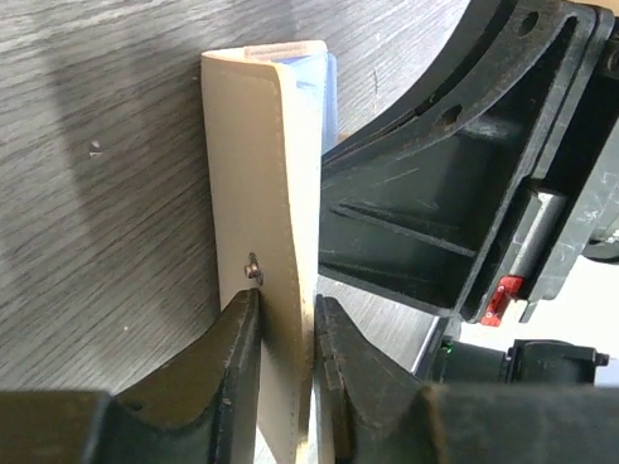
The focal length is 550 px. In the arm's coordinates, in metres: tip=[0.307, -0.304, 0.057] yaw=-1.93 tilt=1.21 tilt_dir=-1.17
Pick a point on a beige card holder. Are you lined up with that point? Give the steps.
Beige card holder: at (261, 116)
Where the gripper would land if it went straight down: (163, 282)
Gap right in the image ≈ -0.014 m (as if seen from straight overhead; perspective puts the point's pixel right of the landing spot)
Gap up in the image ≈ 0.049 m
Image right, in the arm's axes = (cos(yaw), sin(yaw)) = (cos(-1.93), sin(-1.93)) = (-0.352, -0.936)
Image up, in the arm's axes = (-sin(yaw), cos(yaw)) = (0.936, -0.352)
Move = gap right · image right + gap up · image up = -0.014 · (-0.352, -0.936) + 0.049 · (0.936, -0.352) = (0.051, -0.004) m
Goal = tip + move = (0.307, -0.304) + (0.051, -0.004) = (0.358, -0.308) m
Distance to move = √(0.051² + (-0.004)²) = 0.051 m
Lined up (within 0.02 m)? 0.051 ≥ 0.02, so no
